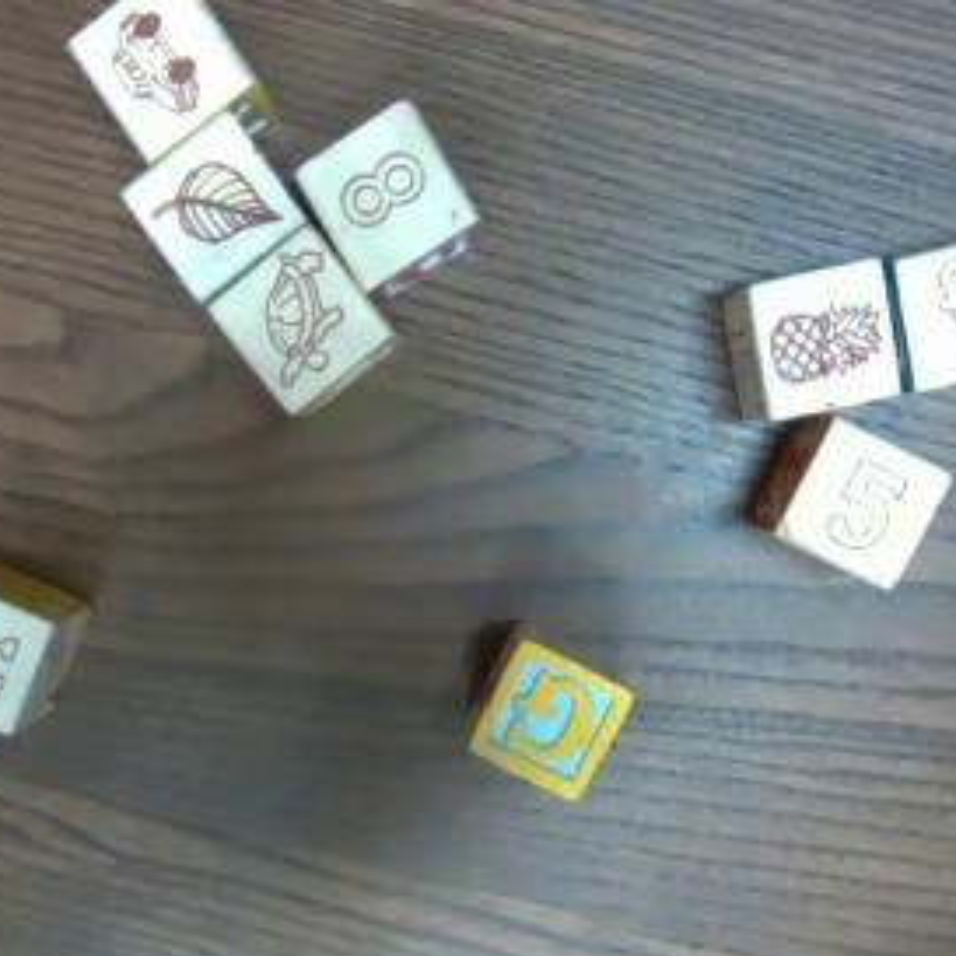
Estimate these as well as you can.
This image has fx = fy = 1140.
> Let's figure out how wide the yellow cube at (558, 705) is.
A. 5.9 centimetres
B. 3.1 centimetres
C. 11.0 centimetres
B.
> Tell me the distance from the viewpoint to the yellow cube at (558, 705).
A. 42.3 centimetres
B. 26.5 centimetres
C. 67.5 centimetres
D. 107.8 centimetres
B.
